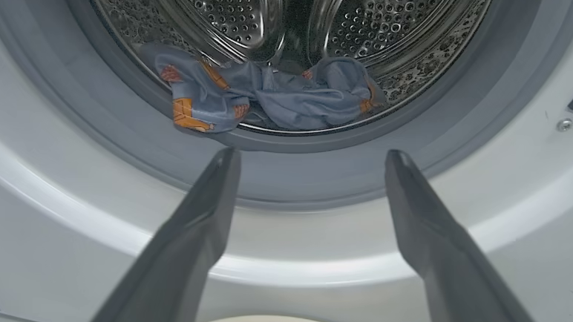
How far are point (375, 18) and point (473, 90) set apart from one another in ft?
1.132

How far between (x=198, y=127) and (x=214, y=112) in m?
0.019

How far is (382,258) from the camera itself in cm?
32.7

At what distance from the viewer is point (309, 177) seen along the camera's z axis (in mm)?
296

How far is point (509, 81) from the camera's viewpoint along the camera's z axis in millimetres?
198

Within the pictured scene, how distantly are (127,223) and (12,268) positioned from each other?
14.7 cm

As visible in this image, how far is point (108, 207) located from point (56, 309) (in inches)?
8.06

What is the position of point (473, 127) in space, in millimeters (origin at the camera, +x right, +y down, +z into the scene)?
(121, -21, 224)

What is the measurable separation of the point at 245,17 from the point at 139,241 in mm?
355

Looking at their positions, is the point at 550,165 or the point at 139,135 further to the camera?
the point at 139,135

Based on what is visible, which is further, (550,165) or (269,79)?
(269,79)

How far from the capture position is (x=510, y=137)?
0.229m

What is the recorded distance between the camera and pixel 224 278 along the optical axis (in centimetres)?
35.0

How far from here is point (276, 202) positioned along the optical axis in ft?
0.987

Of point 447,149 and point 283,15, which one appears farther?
point 283,15

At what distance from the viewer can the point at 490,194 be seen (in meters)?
0.265

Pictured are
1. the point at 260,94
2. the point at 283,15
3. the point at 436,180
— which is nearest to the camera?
the point at 436,180

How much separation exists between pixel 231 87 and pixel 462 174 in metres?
0.212

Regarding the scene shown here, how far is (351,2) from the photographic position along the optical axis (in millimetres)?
509

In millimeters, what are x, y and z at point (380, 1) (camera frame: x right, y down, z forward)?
(137, -233, 501)

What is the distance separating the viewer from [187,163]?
30.9cm

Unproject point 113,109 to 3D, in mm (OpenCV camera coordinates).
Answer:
(-130, -39, 284)

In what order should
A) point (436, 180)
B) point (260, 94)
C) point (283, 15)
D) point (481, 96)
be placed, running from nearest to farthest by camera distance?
point (481, 96), point (436, 180), point (260, 94), point (283, 15)
